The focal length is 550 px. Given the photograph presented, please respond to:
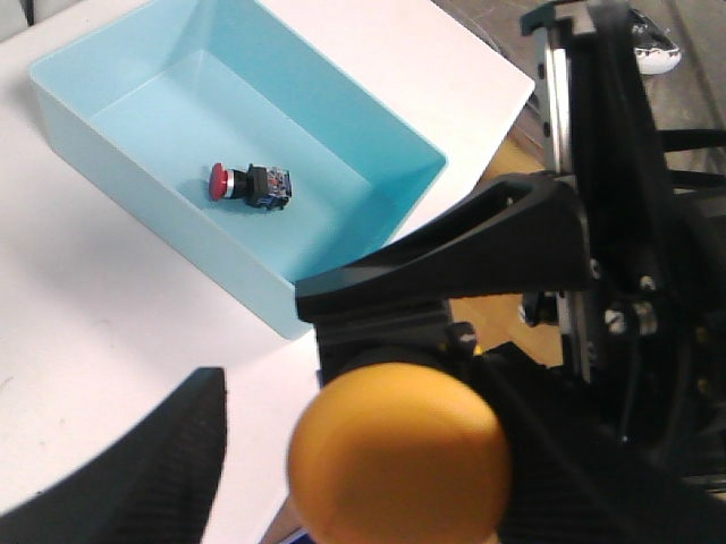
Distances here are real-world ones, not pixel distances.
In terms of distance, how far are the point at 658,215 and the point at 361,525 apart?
0.317 feet

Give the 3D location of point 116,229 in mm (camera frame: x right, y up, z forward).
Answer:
(-229, 16, 519)

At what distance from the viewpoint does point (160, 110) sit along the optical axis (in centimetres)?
58.4

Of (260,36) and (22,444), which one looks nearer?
(22,444)

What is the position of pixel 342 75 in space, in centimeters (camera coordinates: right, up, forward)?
(-2.2, 18.0, 58.4)

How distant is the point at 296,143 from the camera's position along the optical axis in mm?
641

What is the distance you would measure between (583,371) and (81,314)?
1.459 feet

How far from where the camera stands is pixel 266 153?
2.023 feet

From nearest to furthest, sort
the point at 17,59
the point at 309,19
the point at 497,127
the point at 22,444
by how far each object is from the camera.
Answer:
the point at 22,444 → the point at 17,59 → the point at 309,19 → the point at 497,127

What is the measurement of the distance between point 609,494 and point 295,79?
1.967 feet

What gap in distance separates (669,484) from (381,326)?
0.090 metres

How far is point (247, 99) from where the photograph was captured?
25.14 inches

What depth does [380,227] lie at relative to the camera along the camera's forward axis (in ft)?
2.093

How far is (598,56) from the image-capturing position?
14.0cm

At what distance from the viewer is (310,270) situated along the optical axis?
575 millimetres

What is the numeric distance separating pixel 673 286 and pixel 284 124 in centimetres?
56.0

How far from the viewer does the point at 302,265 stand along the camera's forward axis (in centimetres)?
57.4

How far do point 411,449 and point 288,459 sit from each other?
0.079 feet

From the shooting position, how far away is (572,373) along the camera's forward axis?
14.6 centimetres

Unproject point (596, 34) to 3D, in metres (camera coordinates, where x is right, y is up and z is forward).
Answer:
(0.058, 0.053, 0.140)

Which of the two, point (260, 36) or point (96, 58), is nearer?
point (96, 58)

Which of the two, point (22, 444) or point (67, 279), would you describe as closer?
point (22, 444)

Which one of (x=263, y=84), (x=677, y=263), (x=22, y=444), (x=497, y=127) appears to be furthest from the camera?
(x=497, y=127)
